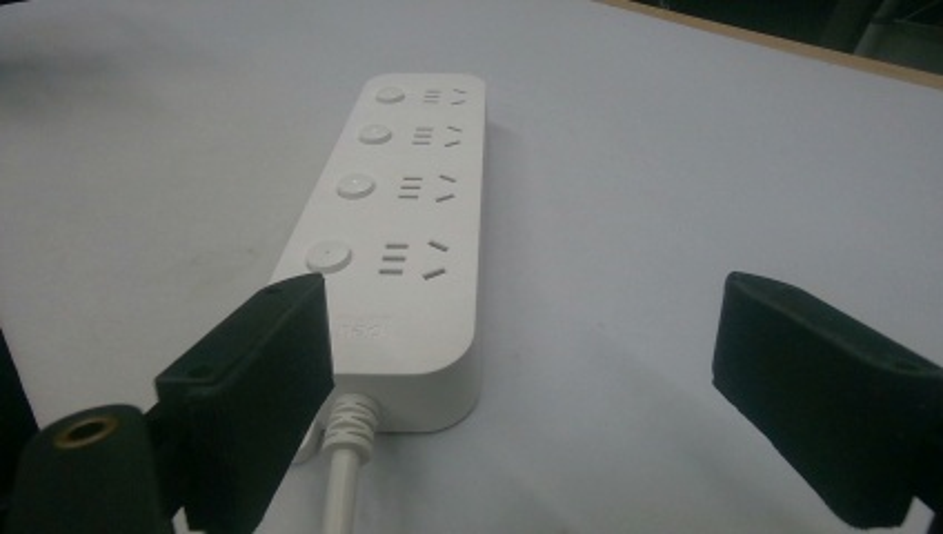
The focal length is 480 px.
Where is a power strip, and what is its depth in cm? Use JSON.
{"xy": [388, 228], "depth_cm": 17.3}
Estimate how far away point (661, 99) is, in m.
0.33
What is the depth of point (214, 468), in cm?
6.3
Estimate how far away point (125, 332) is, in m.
0.18
